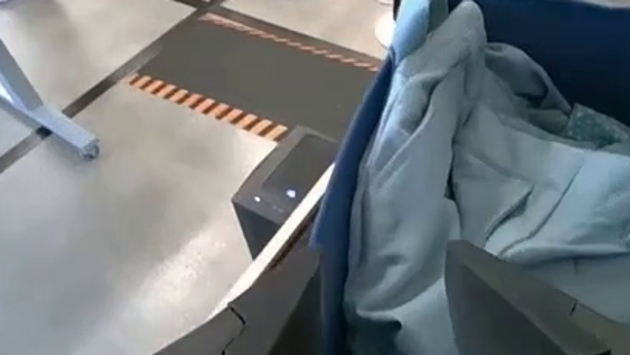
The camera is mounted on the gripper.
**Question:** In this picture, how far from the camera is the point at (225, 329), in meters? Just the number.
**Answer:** 0.07

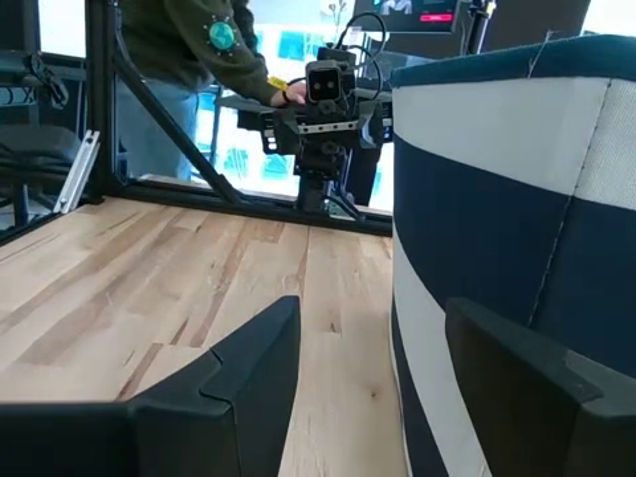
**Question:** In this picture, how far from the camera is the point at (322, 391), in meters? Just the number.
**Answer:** 0.36

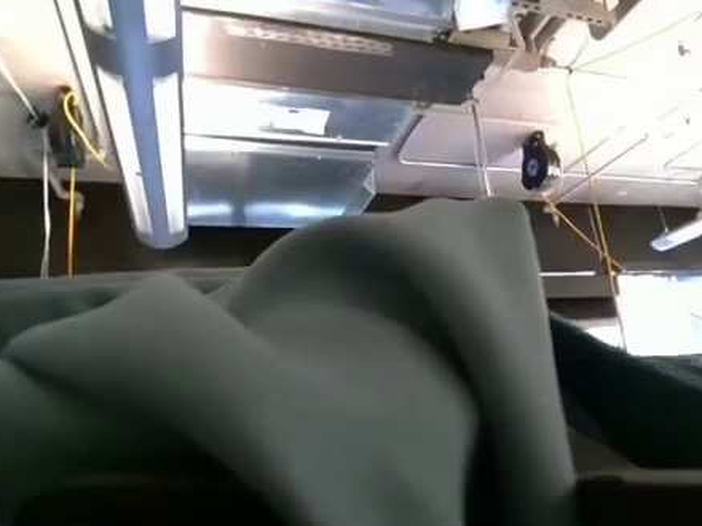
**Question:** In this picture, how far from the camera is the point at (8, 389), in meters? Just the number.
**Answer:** 0.07

